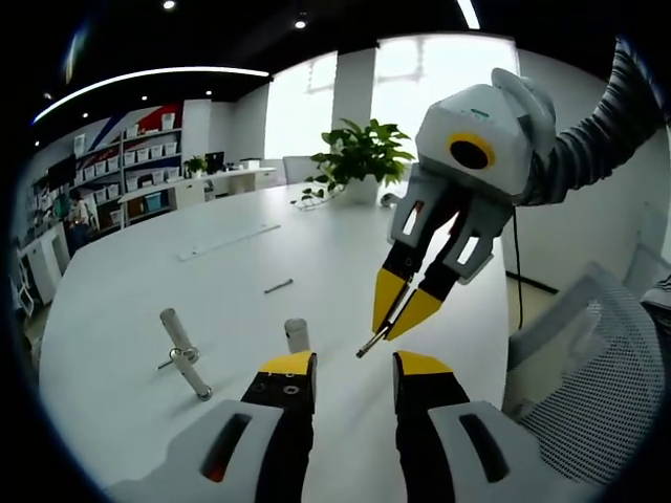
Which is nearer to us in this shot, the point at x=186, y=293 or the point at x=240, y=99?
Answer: point at x=186, y=293
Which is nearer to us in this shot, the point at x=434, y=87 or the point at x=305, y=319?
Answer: point at x=305, y=319
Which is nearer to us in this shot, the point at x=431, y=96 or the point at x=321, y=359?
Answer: point at x=321, y=359
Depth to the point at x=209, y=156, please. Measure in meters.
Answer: 2.85
